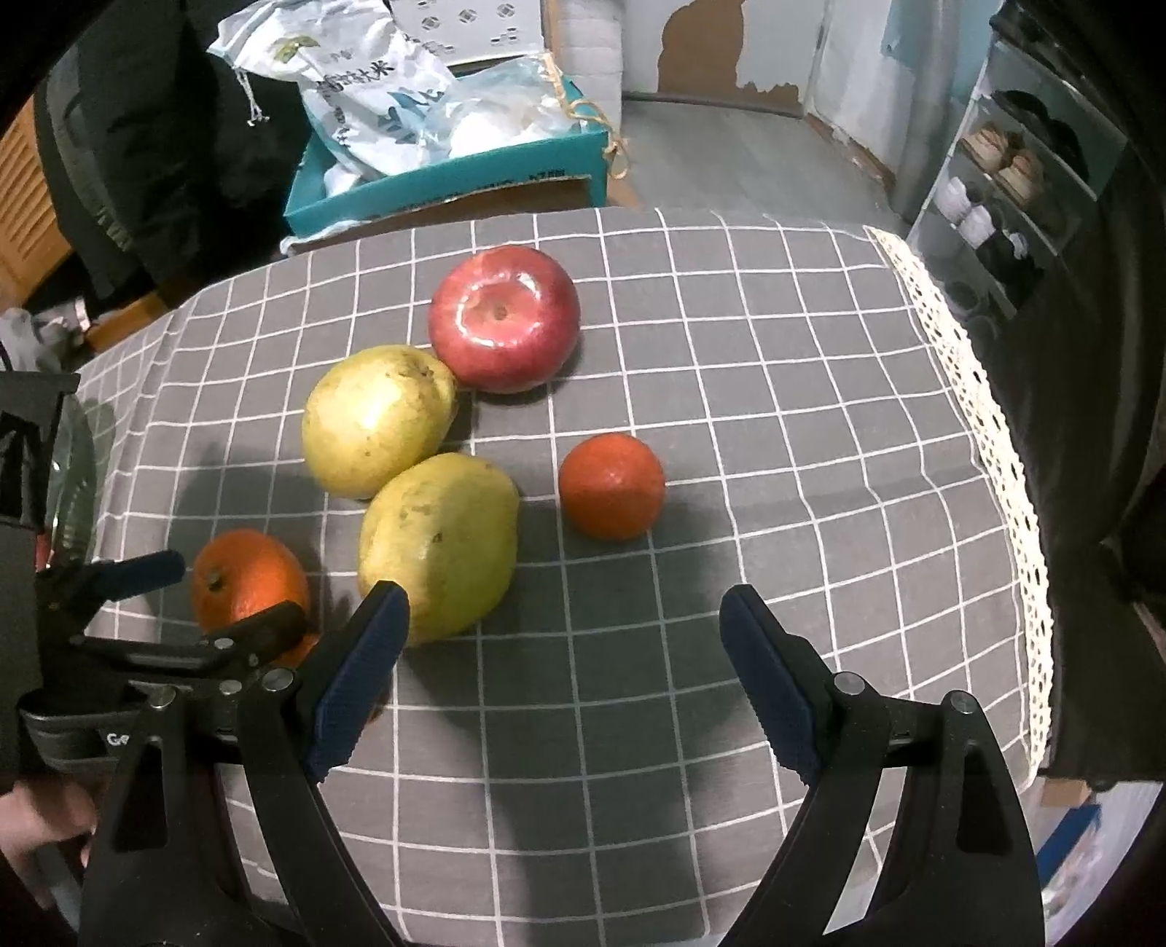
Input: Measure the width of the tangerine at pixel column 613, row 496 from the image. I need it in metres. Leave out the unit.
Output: 0.044
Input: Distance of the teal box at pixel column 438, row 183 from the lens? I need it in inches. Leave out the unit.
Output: 14.7
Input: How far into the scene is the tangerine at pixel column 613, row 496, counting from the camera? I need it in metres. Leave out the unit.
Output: 0.176
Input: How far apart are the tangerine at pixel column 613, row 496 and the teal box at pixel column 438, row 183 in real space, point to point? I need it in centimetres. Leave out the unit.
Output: 38.9
